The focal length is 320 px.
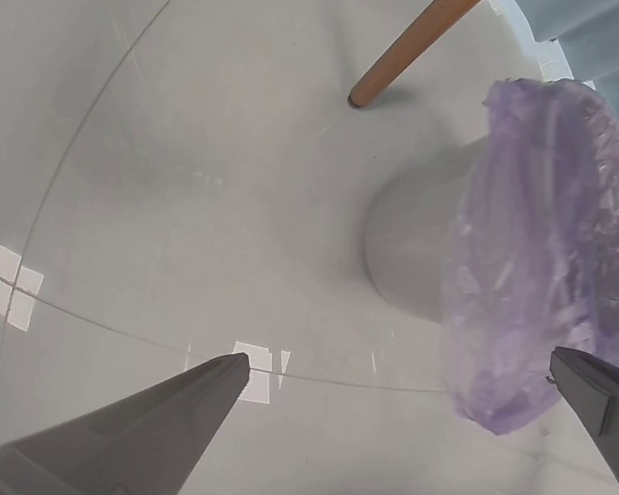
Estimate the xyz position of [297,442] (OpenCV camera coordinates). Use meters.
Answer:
(-0.020, 0.205, 0.326)

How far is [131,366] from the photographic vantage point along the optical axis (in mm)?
281

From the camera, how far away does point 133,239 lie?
0.943 ft

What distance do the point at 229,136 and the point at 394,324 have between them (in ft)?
0.90

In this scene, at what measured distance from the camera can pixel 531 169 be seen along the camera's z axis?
145mm

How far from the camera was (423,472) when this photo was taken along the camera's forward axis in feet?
1.23

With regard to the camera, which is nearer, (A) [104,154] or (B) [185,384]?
(B) [185,384]

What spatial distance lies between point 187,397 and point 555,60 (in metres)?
0.94

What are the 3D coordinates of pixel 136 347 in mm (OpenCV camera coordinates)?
(-157, 91, 283)

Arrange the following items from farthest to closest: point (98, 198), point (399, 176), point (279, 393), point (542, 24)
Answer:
1. point (542, 24)
2. point (399, 176)
3. point (279, 393)
4. point (98, 198)

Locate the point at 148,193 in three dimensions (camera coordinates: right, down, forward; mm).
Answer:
(-150, -45, 292)

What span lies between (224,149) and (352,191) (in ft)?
0.48

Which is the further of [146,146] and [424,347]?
[424,347]

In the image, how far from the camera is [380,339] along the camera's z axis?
365 mm

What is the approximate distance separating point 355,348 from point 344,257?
0.10 meters

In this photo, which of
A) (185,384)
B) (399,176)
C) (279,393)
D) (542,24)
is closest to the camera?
(185,384)

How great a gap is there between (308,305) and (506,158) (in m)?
0.24

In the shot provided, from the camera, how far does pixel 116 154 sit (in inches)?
11.13

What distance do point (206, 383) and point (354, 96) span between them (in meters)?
0.35

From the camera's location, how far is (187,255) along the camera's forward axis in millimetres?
303

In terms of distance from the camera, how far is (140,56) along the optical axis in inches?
11.31

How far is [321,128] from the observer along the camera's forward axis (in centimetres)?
35.4

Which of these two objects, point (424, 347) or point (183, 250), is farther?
point (424, 347)
